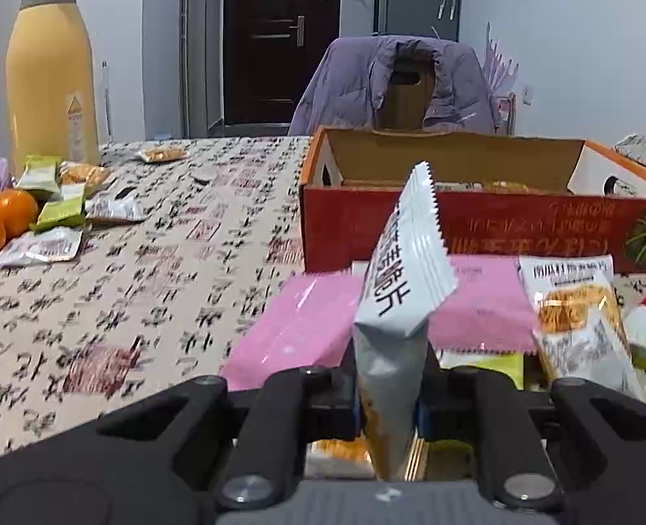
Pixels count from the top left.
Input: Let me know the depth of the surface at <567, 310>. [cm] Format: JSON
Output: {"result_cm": 25.5}
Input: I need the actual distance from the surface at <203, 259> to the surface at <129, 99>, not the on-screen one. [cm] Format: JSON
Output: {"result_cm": 265.4}
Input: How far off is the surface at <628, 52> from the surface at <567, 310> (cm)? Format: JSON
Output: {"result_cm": 134.1}
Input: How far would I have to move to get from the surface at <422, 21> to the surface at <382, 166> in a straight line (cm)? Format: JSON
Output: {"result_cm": 281.8}
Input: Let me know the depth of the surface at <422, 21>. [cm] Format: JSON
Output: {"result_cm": 287.6}
